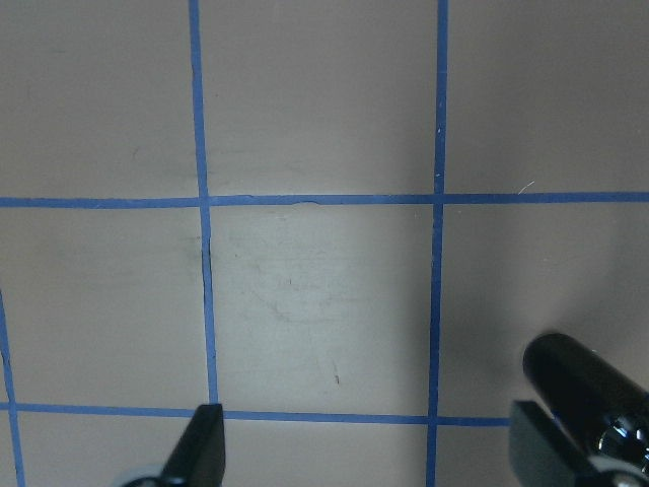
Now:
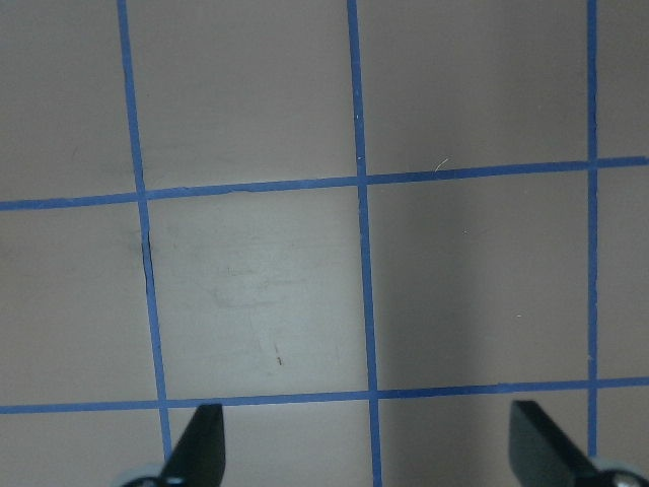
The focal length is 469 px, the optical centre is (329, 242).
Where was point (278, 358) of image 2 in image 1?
[336, 377]
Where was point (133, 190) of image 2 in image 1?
[195, 195]
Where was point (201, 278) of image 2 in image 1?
[261, 290]
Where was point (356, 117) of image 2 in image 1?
[438, 131]
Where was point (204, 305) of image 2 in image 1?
[262, 318]
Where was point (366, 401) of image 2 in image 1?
[424, 426]
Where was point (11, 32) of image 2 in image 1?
[74, 20]
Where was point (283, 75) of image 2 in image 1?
[362, 81]
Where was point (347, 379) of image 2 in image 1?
[406, 403]
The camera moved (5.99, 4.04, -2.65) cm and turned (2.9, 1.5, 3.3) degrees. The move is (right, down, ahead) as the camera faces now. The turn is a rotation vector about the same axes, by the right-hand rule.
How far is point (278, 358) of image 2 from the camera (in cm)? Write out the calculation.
Same point in image 1: (336, 377)
Lens distortion: small
Without the rotation = (336, 377) rotated by (-2.9, -1.5, -3.3) degrees = (332, 403)
Parallax in x = 332 - 278 = 54 px
Pixels from centre = 332 - 329 = 3 px
Depth = (focal length * move right - pixels from centre * move ahead) / parallax = (469 * 5.99 - 3 * (-2.65)) / 54 = (2809.31 - (-7.95)) / 54 = 2817.26 / 54 = 52.2 cm
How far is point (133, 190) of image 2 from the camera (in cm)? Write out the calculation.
Same point in image 1: (195, 195)
Lens distortion: small
Without the rotation = (195, 195) rotated by (-2.9, -1.5, -3.3) degrees = (180, 227)
Parallax in x = 180 - 133 = 47 px
Pixels from centre = 180 - 329 = -149 px
Depth = (focal length * move right - pixels from centre * move ahead) / parallax = (469 * 5.99 - (-149) * (-2.65)) / 47 = (2809.31 - 394.85) / 47 = 2414.46 / 47 = 51.4 cm
